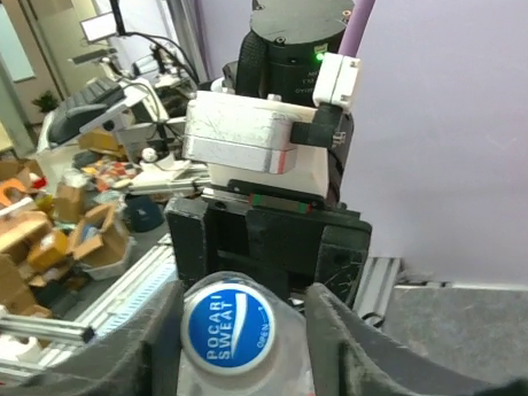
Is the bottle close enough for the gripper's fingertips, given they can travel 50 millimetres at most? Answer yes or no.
Yes
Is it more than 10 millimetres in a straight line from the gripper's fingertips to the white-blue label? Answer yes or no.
Yes
